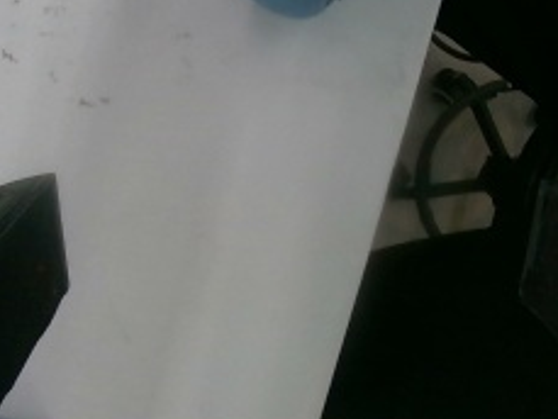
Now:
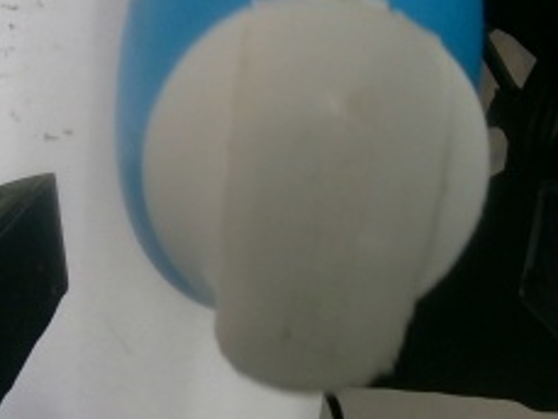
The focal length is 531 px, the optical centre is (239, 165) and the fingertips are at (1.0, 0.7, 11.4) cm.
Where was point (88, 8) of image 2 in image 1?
out of view
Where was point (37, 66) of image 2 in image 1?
[86, 30]
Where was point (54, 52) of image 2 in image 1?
[105, 18]
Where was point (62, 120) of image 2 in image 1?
[100, 87]
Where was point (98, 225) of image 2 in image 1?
[116, 200]
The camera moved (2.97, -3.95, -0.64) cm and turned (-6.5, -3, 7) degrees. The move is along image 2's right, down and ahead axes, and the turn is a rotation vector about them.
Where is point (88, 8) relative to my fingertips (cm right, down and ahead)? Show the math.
Same point in image 1: out of view, so can't triangulate
Depth by eye ≈ 26.9 cm
Right of the camera = (x − centre x) × depth ÷ focal length = (88 − 239) × 26.9 ÷ 531 = -7.6 cm
Down from the camera = (y − centre y) × depth ÷ focal length = (8 − 165) × 26.9 ÷ 531 = -8.0 cm
From the fingertips = (right, down, depth) − fingertips = (-7.6, -8.0, 26.9) − (1.0, 0.7, 11.4) = (-8.6, -8.7, 15.5) cm
If I closed now, would that point be between the fingertips? no
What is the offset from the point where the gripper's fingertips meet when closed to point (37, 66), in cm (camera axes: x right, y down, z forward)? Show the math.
Same point in image 1: (86, 30)
Lens distortion: small
With the camera's turn undone = (86, 30) rotated by (6.5, 3, -7) degrees = (92, -15)
Parallax in y = -15 − 66 = -81 px
Pixels from centre = -15 − 165 = -180 px
Depth = (focal length × move down − pixels from centre × move ahead) ÷ parallax = (531 × (-3.95) − (-180) × (-0.64)) ÷ (-81) = (-2097.45 − 115.2) ÷ (-81) = -2212.65 ÷ (-81) = 27.3 cm
Right of the camera = (x − centre x) × depth ÷ focal length = (37 − 239) × 27.3 ÷ 531 = -10.4 cm
Down from the camera = (y − centre y) × depth ÷ focal length = (66 − 165) × 27.3 ÷ 531 = -5.1 cm
From the fingertips = (right, down, depth) − fingertips = (-10.4, -5.1, 27.3) − (1.0, 0.7, 11.4) = (-11.4, -5.8, 15.9) cm
If I closed now, would that point be between the fingertips? no
